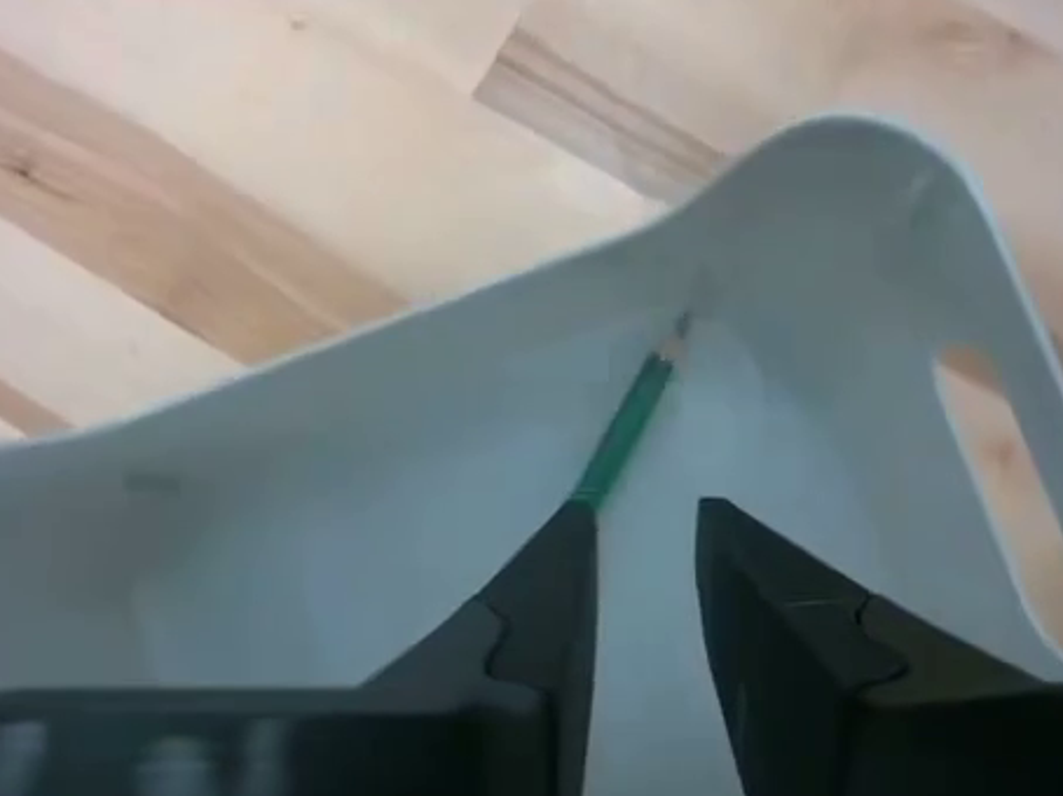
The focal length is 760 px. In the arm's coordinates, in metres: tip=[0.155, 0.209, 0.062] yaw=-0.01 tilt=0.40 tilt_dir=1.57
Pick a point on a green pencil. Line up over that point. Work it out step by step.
Green pencil: pixel (626, 427)
Going straight down, the gripper lands at: (617, 481)
Error right in the picture ≈ 0.002 m
Error up in the picture ≈ 0.013 m
Picture right, in the arm's axes = (cos(yaw), sin(yaw)) = (cos(-0.01), sin(-0.01)) = (1.000, -0.010)
Picture up, in the arm's axes = (-sin(yaw), cos(yaw)) = (0.010, 1.000)
Move = error right · picture right + error up · picture up = 0.002 · (1.000, -0.010) + 0.013 · (0.010, 1.000) = (0.002, 0.013) m
Goal = tip + move = (0.155, 0.209) + (0.002, 0.013) = (0.157, 0.222) m
Distance to move = √(0.002² + 0.013²) = 0.013 m
Lined up already (within 0.02 m)? 0.013 < 0.02, so yes
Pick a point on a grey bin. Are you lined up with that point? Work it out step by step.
Grey bin: pixel (291, 474)
Going straight down, the gripper lands at: (617, 481)
Error right in the picture ≈ -0.081 m
Error up in the picture ≈ 0.000 m
Picture right, in the arm's axes = (cos(yaw), sin(yaw)) = (cos(-0.01), sin(-0.01)) = (1.000, -0.010)
Picture up, in the arm's axes = (-sin(yaw), cos(yaw)) = (0.010, 1.000)
Move = error right · picture right + error up · picture up = -0.081 · (1.000, -0.010) + 0.000 · (0.010, 1.000) = (-0.081, 0.001) m
Goal = tip + move = (0.155, 0.209) + (-0.081, 0.001) = (0.074, 0.210) m
Distance to move = √((-0.081)² + 0.001²) = 0.081 m
Lined up (within 0.02 m)? 0.081 ≥ 0.02, so no
